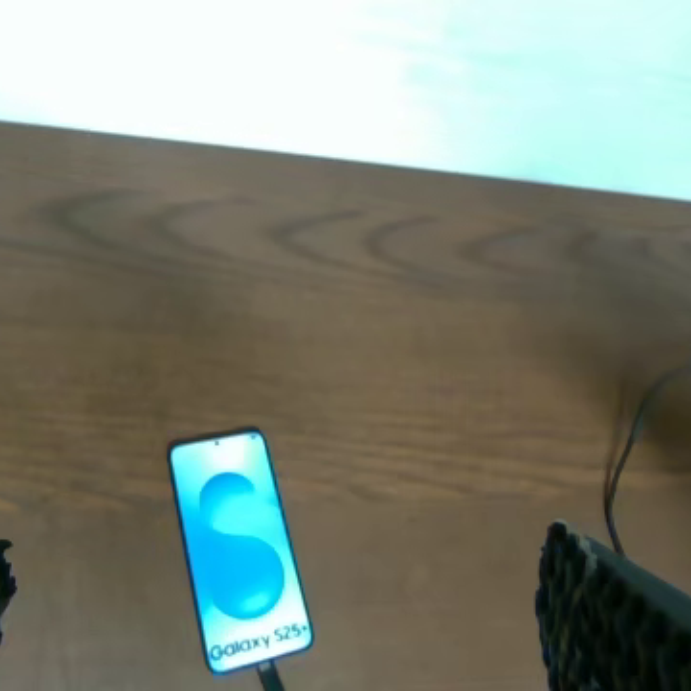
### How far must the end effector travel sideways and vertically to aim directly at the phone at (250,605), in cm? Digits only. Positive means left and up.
2.0, -27.4

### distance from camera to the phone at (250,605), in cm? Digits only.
42.4

